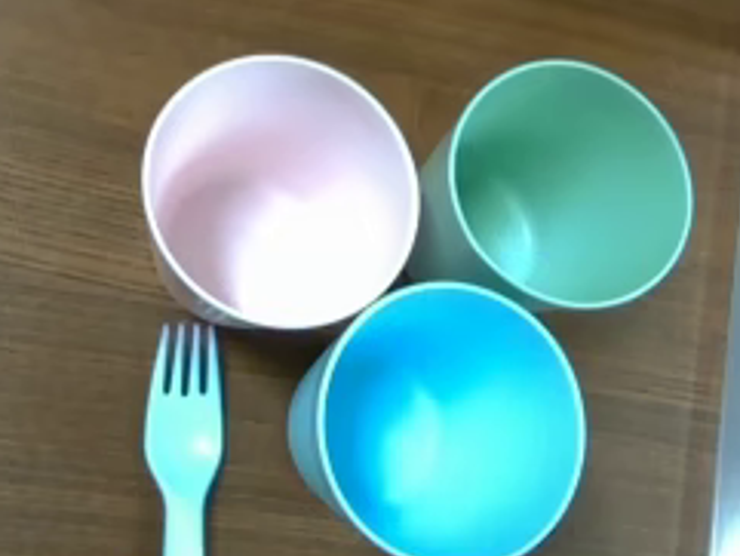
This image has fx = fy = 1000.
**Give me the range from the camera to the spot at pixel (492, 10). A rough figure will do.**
About 0.40 m.

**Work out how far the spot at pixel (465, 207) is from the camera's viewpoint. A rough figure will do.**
About 0.37 m.

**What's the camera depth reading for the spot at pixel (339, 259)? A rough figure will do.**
About 0.33 m.

